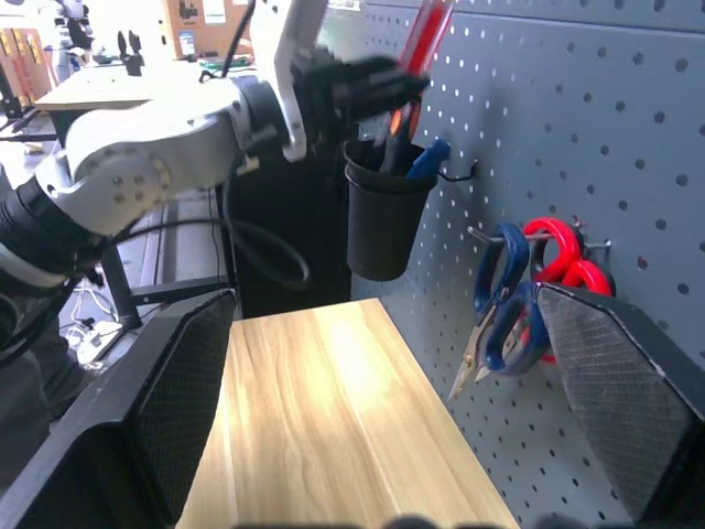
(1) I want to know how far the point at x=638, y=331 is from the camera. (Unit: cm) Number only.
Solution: 7.3
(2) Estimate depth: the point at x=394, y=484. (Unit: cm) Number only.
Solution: 40.0
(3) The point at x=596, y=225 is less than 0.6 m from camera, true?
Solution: yes
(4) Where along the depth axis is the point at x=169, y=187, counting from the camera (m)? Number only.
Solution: 0.273
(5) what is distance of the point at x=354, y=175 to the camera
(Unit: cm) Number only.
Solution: 36.1
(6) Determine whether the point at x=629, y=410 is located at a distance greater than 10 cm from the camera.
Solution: no
